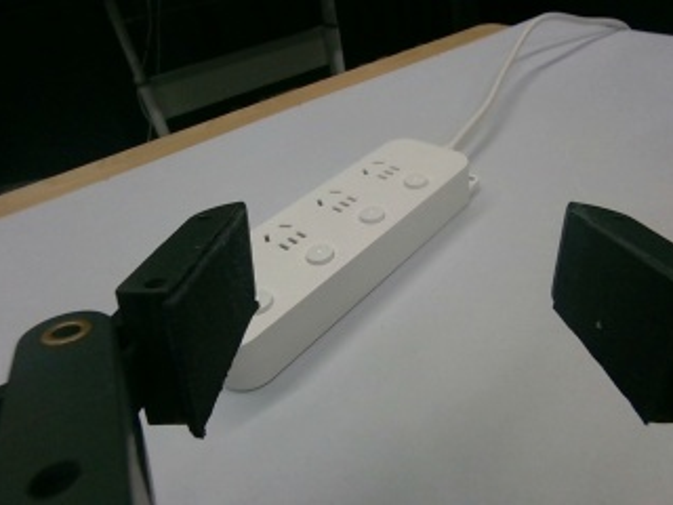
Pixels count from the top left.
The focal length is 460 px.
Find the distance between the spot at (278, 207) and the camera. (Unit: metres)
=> Approximately 0.350 m
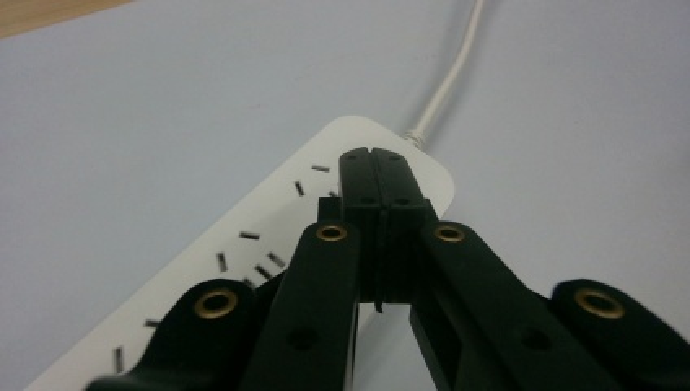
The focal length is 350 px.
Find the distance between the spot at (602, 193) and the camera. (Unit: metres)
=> Approximately 0.203 m
